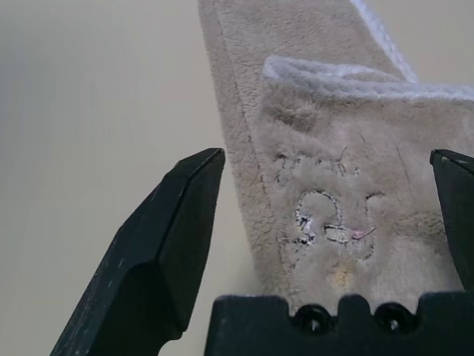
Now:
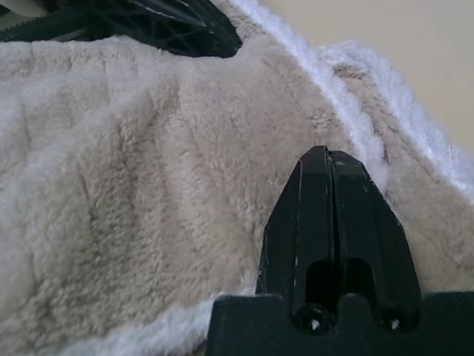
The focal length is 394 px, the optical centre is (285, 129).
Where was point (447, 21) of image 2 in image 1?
[462, 18]
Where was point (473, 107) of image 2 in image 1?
[457, 68]
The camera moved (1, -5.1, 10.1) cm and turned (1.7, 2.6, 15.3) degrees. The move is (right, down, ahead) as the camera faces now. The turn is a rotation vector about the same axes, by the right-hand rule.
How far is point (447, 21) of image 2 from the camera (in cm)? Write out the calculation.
Match in image 1: (462, 18)
Lens distortion: small
Corrected for the turn = (462, 18) rotated by (-1.7, -2.6, -15.3) degrees = (407, -7)
Parallax in x = 407 − 447 = -40 px
Pixels from centre = 407 − 285 = 122 px
Depth = (focal length × move right − pixels from centre × move ahead) ÷ parallax = (394 × 1 − 122 × 10.1) ÷ (-40) = (394 − 1232.2) ÷ (-40) = -838.2 ÷ (-40) = 21.0 cm
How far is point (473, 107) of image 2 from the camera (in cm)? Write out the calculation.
Match in image 1: (457, 68)
Lens distortion: small
Corrected for the turn = (457, 68) rotated by (-1.7, -2.6, -15.3) degrees = (415, 41)
Parallax in y = 41 − 107 = -66 px
Pixels from centre = 41 − 129 = -88 px
Depth = (focal length × move down − pixels from centre × move ahead) ÷ parallax = (394 × (-5.1) − (-88) × 10.1) ÷ (-66) = (-2009.4 − (-888.8)) ÷ (-66) = -1120.6 ÷ (-66) = 17.0 cm
